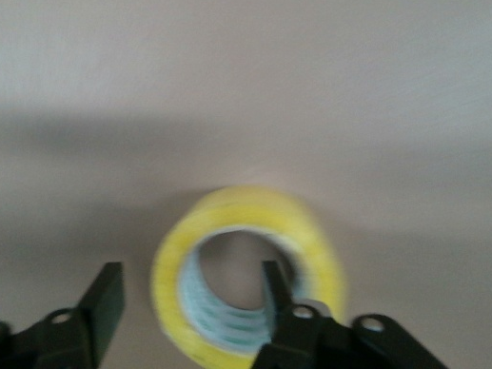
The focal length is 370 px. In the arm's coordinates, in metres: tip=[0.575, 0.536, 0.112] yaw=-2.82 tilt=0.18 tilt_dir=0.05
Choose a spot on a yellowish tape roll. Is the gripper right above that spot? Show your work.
Yellowish tape roll: pixel (220, 335)
Where the gripper would land: (214, 237)
Offset right in the image ≈ 0.002 m
Offset up in the image ≈ -0.068 m
Image right, in the arm's axes = (cos(yaw), sin(yaw)) = (cos(-2.82), sin(-2.82)) = (-0.949, -0.316)
Image up, in the arm's axes = (-sin(yaw), cos(yaw)) = (0.316, -0.949)
Move = offset right × image right + offset up × image up = 0.002 × (-0.949, -0.316) + (-0.068) × (0.316, -0.949) = (-0.023, 0.064) m
Goal = tip + move = (0.575, 0.536) + (-0.023, 0.064) = (0.552, 0.600) m
Length of the move = √((-0.023)² + 0.064²) = 0.068 m
Lined up (within 0.02 m)? 0.068 ≥ 0.02, so no
